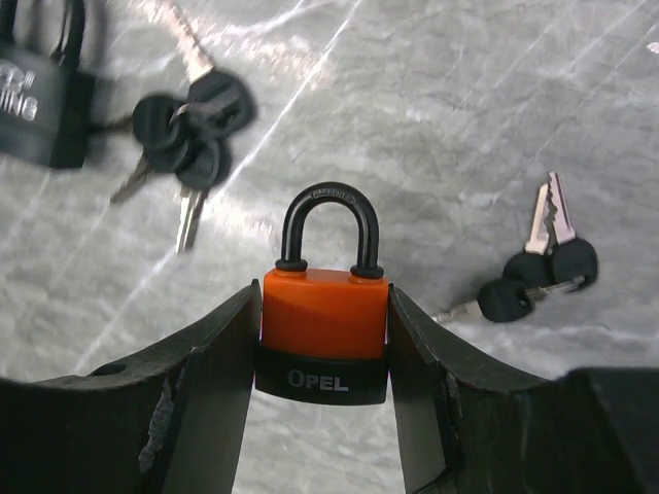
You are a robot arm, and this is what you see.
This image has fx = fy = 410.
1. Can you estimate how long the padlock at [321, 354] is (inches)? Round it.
Maybe 3 in.
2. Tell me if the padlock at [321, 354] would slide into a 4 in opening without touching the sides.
yes
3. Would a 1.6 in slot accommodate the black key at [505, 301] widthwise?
yes
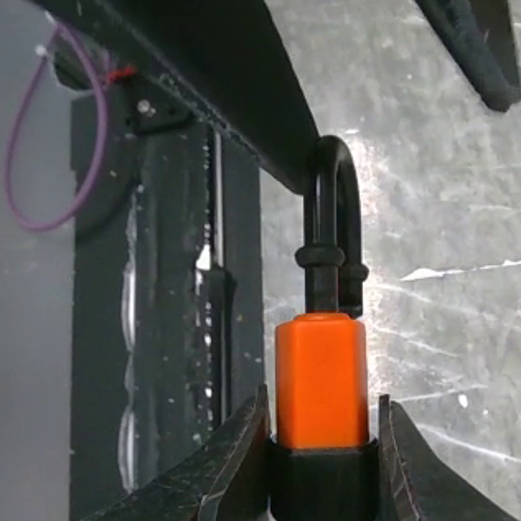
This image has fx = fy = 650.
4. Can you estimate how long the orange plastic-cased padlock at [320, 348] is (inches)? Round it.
Maybe 1 in.
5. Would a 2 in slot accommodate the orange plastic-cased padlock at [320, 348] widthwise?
yes
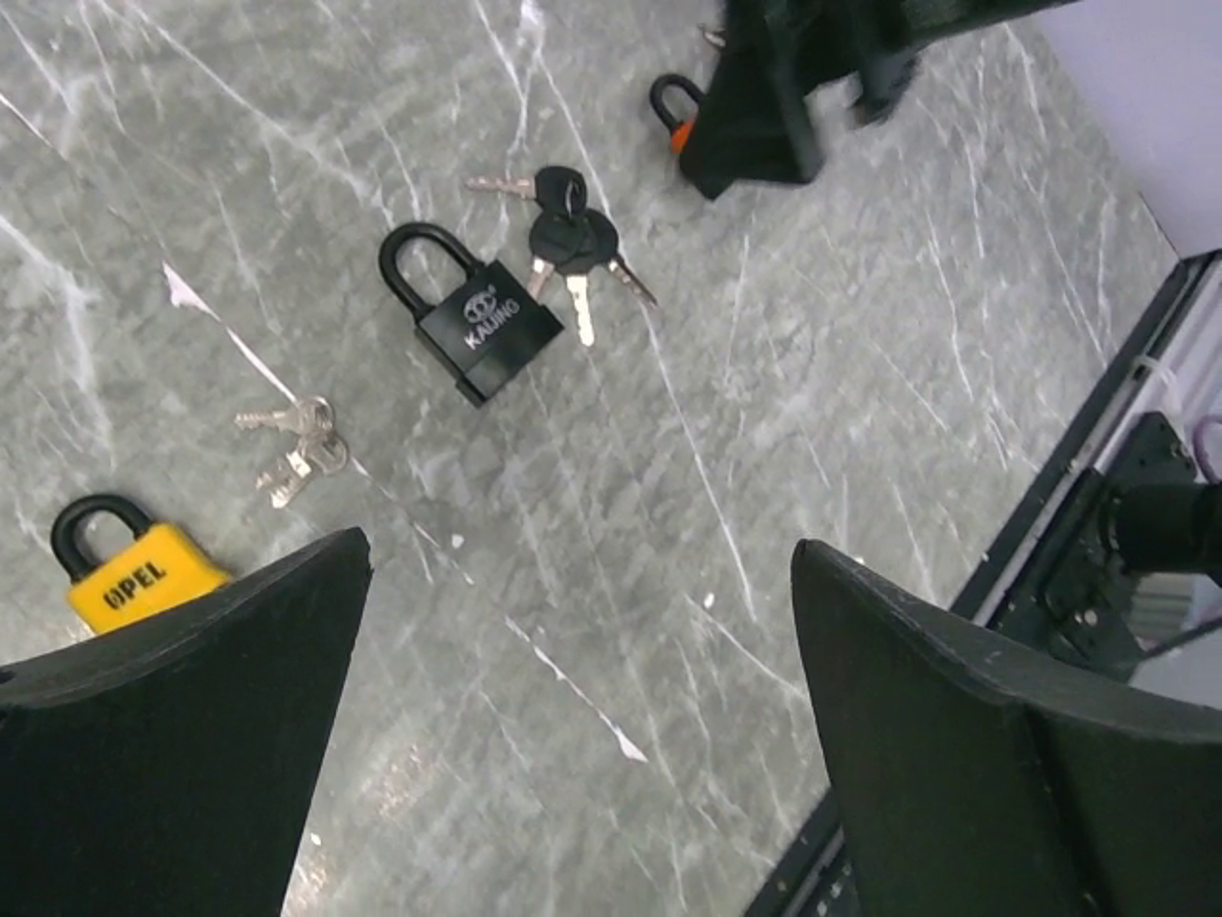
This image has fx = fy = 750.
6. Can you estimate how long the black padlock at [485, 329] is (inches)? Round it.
Maybe 3 in.
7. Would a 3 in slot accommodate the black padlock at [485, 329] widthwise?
yes
